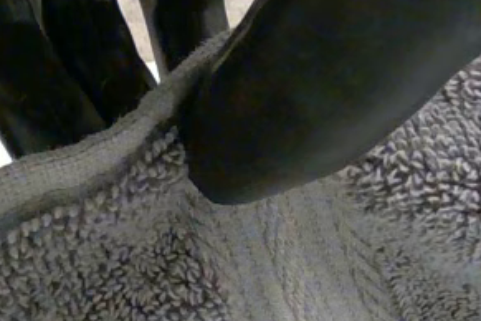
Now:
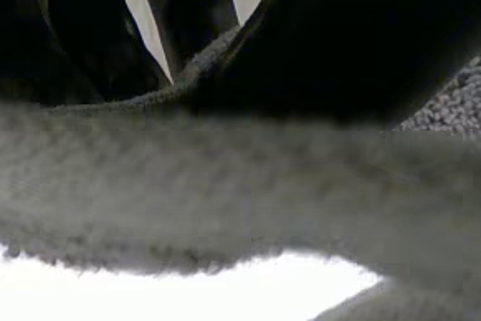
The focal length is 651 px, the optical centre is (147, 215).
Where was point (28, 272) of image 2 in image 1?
out of view
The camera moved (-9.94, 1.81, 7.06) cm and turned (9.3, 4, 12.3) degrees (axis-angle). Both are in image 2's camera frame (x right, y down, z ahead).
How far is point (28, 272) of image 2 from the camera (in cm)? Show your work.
Match in image 1: out of view, so can't triangulate
Estimated depth ≈ 42.6 cm
